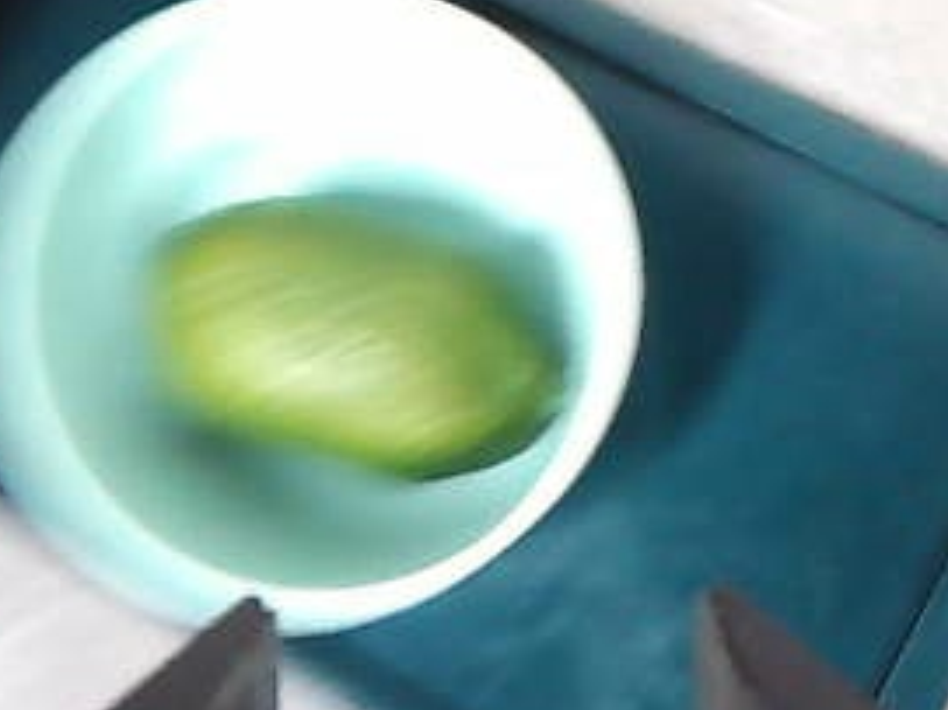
The estimated length of the avocado is 8.0 cm.
In reality, the avocado is 4.4 cm wide.
